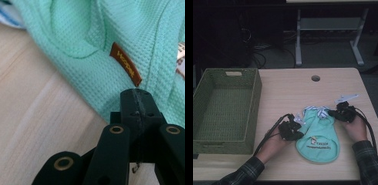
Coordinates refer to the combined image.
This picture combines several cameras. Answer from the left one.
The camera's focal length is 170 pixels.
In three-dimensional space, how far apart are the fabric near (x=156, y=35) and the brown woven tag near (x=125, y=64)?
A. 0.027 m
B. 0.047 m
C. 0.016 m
A
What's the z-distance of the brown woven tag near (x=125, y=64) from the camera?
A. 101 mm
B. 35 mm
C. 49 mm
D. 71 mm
A
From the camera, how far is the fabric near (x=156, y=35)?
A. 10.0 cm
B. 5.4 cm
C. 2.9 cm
A
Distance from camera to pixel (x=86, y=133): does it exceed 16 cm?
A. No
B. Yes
A
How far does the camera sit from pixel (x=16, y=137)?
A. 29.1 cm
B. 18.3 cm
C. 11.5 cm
C
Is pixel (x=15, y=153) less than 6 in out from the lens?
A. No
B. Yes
B
